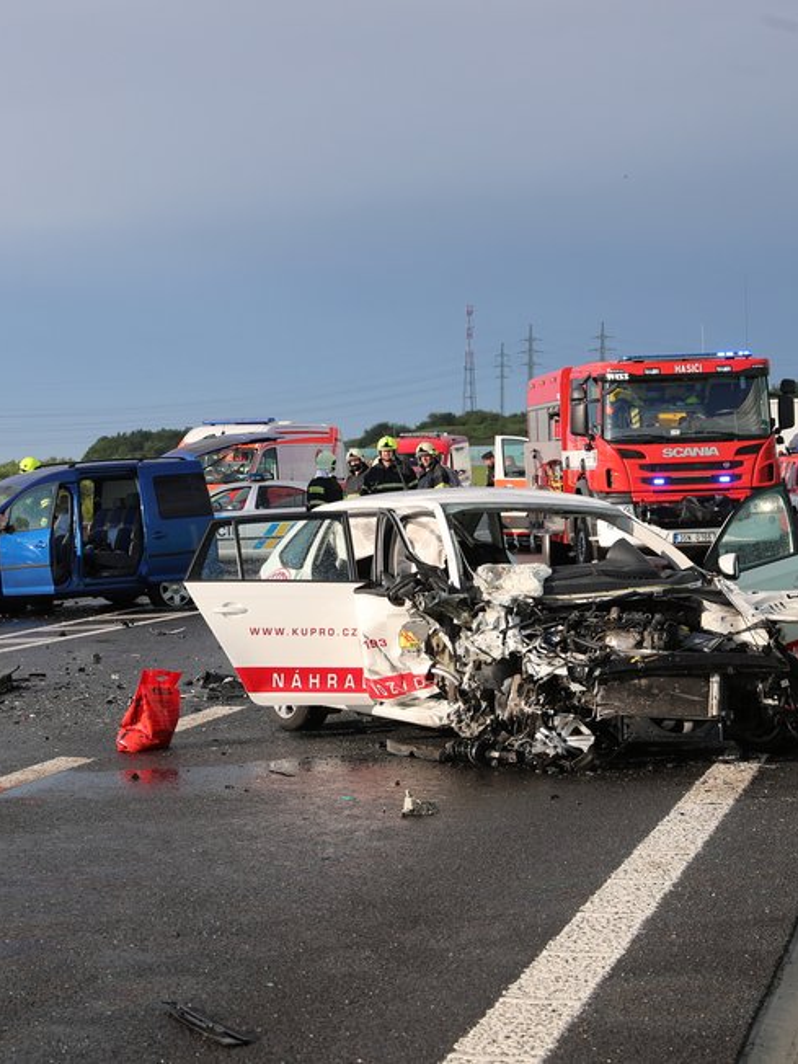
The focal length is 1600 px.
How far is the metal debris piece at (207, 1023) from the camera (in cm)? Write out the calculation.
Edge pixels: (163, 1003), (248, 1045)
Actual size ~ 27.2 cm
Size in pixels = sqrt((248 - 163)**2 + (1045 - 1003)**2) = 95 px
Depth = focal length * actual size / size in pixels = 1600 * 27.2 / 95 = 458.1 cm
